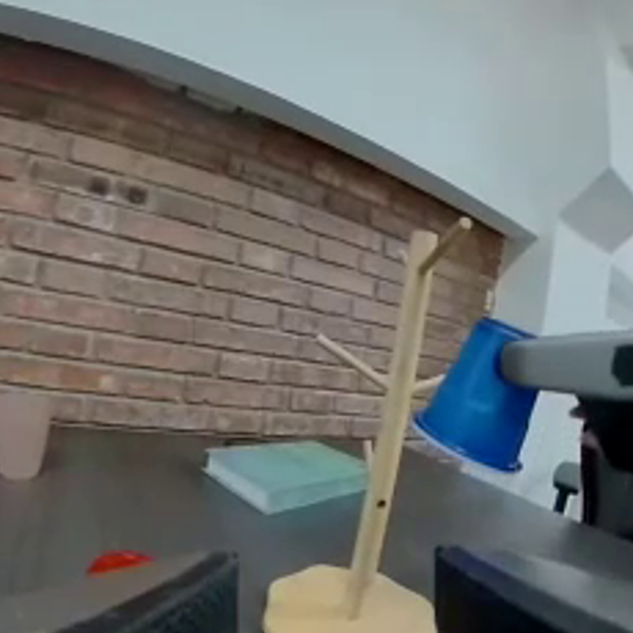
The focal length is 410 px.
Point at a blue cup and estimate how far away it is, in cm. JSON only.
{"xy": [477, 416], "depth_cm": 20.8}
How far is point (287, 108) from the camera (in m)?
0.750
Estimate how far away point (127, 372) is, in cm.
74.3
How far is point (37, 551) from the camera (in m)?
0.319
